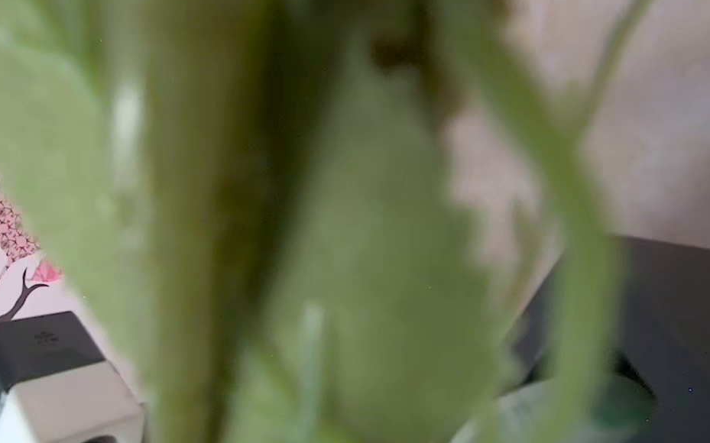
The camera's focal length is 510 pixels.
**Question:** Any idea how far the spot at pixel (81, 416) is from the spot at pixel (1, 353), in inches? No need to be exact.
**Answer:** 1

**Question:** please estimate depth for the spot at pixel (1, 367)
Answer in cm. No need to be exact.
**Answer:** 12

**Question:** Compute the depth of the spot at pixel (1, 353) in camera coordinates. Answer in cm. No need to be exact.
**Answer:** 12

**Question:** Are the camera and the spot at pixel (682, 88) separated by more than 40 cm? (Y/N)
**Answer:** N.

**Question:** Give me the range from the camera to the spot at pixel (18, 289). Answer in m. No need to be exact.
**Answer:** 0.58

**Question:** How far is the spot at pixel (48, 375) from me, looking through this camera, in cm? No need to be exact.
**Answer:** 12

